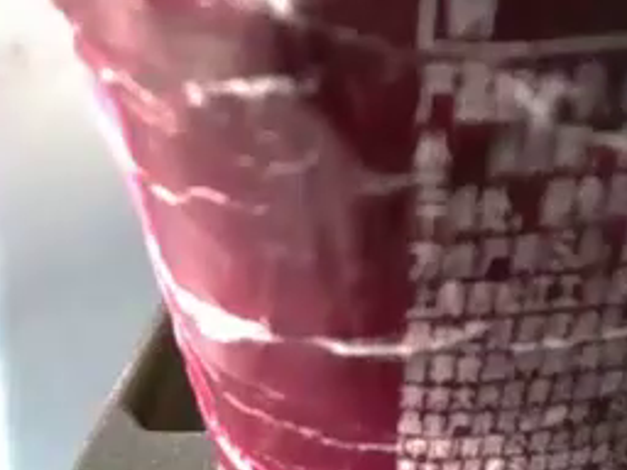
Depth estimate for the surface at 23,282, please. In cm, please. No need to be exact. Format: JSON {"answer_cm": 23}
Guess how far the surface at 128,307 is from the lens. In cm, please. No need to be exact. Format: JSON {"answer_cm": 22}
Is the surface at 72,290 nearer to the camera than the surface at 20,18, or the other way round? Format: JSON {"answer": "surface at 72,290"}
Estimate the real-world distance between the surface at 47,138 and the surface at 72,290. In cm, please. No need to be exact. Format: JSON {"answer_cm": 6}
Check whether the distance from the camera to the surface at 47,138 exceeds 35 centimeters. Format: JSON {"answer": false}
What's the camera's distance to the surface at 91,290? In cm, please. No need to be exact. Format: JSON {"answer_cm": 22}
